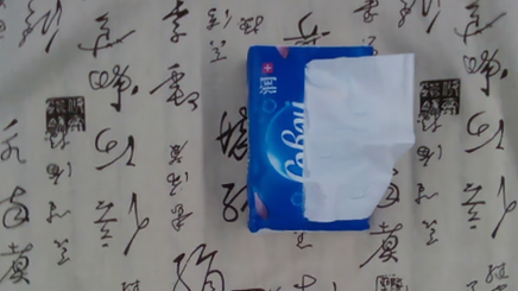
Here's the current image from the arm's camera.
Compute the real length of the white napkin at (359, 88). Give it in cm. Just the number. 11.7
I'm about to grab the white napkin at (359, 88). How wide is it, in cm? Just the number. 7.7
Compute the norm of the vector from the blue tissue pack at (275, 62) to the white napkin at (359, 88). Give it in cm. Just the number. 6.5
